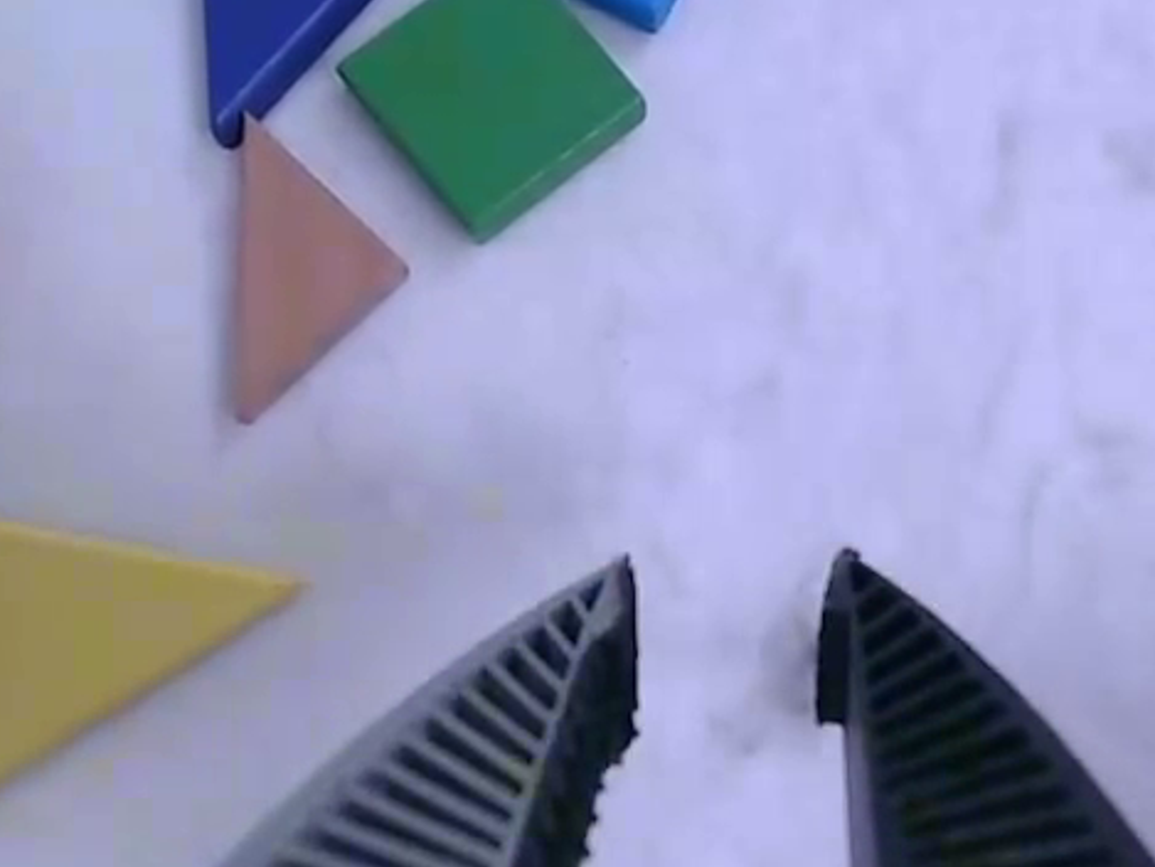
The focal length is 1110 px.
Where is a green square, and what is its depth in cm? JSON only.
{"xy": [493, 89], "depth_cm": 18.1}
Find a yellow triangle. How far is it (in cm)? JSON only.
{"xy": [45, 631], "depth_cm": 16.6}
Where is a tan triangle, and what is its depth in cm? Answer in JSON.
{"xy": [318, 269], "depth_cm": 17.7}
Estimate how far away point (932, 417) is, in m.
0.182
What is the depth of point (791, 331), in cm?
18.4
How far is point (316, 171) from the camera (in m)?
0.186
